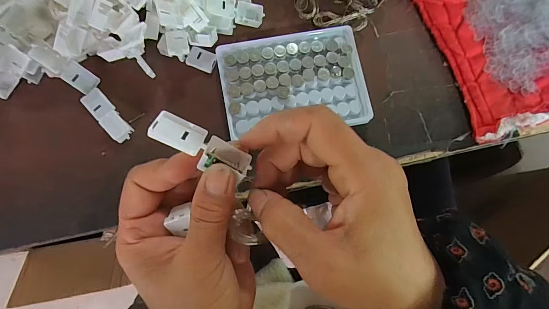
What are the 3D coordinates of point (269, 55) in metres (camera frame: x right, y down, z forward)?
(-0.005, -0.092, 0.305)

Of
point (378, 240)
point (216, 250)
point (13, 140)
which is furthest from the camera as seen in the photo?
point (13, 140)

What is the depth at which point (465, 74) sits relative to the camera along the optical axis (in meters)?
0.322

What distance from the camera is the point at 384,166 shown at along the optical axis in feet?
0.525

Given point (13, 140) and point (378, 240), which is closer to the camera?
point (378, 240)

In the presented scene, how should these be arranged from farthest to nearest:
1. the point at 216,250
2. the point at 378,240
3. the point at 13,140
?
the point at 13,140
the point at 216,250
the point at 378,240

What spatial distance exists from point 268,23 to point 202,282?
0.257m

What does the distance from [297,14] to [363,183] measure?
0.236 metres

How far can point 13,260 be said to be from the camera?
3.108 ft

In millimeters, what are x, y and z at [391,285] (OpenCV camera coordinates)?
(56, 63, 158)

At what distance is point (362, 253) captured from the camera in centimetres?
15.3

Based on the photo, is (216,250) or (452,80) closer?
(216,250)

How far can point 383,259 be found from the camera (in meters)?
0.155

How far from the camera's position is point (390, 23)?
33.3 centimetres

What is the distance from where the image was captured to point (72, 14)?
27.1 cm

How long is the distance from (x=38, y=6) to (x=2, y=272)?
97.8 centimetres

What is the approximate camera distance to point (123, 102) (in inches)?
12.15

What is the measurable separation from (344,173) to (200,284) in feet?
0.303

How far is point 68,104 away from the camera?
0.302 metres

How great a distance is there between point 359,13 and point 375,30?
0.023 meters

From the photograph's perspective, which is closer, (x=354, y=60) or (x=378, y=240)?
(x=378, y=240)

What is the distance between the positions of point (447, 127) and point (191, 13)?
0.262 meters

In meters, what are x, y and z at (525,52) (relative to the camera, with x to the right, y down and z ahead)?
(0.250, -0.102, 0.327)
